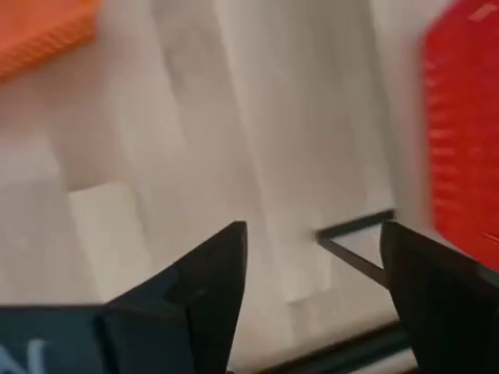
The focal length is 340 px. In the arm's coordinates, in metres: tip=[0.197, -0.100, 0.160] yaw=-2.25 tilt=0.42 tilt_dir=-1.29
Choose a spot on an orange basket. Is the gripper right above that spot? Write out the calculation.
Orange basket: pixel (14, 42)
Where the gripper would land: (236, 206)
Gap right in the picture: about -0.137 m
Gap up in the picture: about 0.103 m
Picture right, in the arm's axes = (cos(yaw), sin(yaw)) = (cos(-2.25), sin(-2.25)) = (-0.628, -0.778)
Picture up, in the arm's axes = (-sin(yaw), cos(yaw)) = (0.778, -0.628)
Move = gap right * picture right + gap up * picture up = -0.137 * (-0.628, -0.778) + 0.103 * (0.778, -0.628) = (0.166, 0.042) m
New position = tip + move = (0.197, -0.100) + (0.166, 0.042) = (0.363, -0.058) m
Length of the move = sqrt(0.166^2 + 0.042^2) = 0.171 m
Lined up (within 0.02 m)? 0.171 >= 0.02, so no
